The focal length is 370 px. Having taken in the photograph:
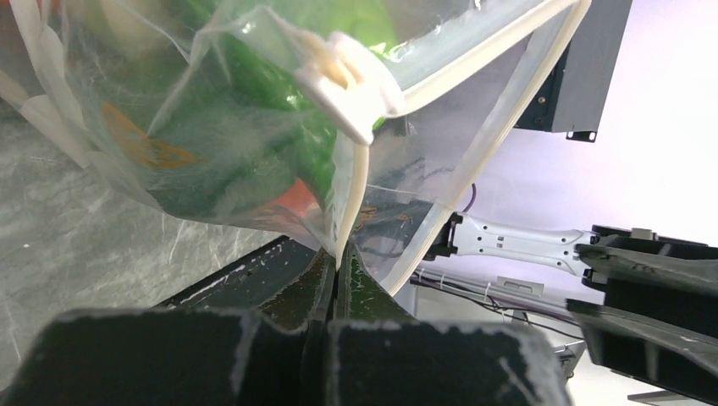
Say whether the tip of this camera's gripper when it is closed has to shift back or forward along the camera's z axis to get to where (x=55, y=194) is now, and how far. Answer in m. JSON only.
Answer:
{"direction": "forward", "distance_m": 0.070}

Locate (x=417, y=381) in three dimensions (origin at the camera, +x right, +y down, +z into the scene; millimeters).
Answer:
(5, 15, 30)

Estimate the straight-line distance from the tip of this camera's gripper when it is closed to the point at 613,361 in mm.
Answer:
149

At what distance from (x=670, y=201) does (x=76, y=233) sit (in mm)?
846

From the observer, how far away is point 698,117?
59.5cm

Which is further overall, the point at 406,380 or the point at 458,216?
the point at 458,216

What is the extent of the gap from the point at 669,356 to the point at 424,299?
2.868 ft

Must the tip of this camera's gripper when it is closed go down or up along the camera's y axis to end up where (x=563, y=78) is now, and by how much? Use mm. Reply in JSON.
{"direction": "up", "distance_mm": 142}

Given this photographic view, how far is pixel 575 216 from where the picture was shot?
28.69 inches

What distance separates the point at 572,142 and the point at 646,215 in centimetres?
18.7

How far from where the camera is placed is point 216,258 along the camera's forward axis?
1.124 feet

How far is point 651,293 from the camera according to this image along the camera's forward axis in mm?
178

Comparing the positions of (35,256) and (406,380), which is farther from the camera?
(35,256)

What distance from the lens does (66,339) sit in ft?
0.106

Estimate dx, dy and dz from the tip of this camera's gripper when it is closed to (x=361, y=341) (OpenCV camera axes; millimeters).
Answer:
(6, -5, -117)

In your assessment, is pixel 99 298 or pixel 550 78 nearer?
pixel 99 298

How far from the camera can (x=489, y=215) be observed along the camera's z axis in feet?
2.674

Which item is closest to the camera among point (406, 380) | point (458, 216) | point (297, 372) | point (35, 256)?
point (406, 380)

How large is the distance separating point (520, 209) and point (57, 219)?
769mm

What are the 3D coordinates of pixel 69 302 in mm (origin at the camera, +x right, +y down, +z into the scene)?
(-188, 63, 235)

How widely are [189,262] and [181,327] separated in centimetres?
31.4

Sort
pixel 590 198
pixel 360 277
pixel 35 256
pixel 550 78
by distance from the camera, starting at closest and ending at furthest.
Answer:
1. pixel 360 277
2. pixel 35 256
3. pixel 550 78
4. pixel 590 198

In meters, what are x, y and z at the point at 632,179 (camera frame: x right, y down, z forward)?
(0.503, -0.047, 0.663)

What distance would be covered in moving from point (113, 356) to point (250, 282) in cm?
37.4

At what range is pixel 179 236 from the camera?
30.3 cm

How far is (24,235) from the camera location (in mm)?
209

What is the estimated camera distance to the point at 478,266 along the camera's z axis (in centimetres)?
88.0
